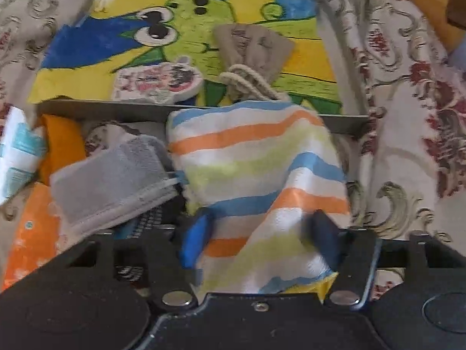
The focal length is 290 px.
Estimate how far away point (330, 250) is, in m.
0.10
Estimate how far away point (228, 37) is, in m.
0.31
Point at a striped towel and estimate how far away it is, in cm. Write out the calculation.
Pixel: (259, 162)
Opposite edges: (189, 208), (344, 183)
Size in the image = sqrt((344 - 189)**2 + (208 - 183)**2) = 157 px
Real size ~ 9.3 cm
Depth = focal length * real size / size in the image = 290 * 9.3 / 157 = 17.2 cm
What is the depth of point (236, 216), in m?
0.15
